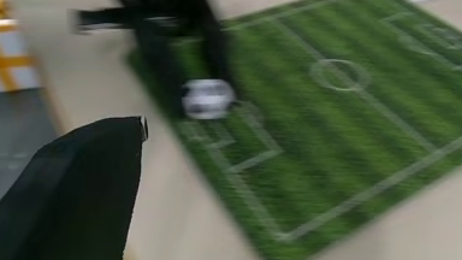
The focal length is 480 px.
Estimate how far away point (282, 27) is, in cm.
35.6
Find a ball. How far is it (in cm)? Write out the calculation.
Pixel: (207, 98)
Opposite edges: (182, 99), (235, 99)
Apparent span = 235 − 182 = 53 px
Actual span ≈ 2.8 cm
Distance = focal length × actual span ÷ apparent span = 480 × 2.8 ÷ 53 = 25.4 cm
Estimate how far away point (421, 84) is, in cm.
30.5
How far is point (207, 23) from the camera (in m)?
0.274
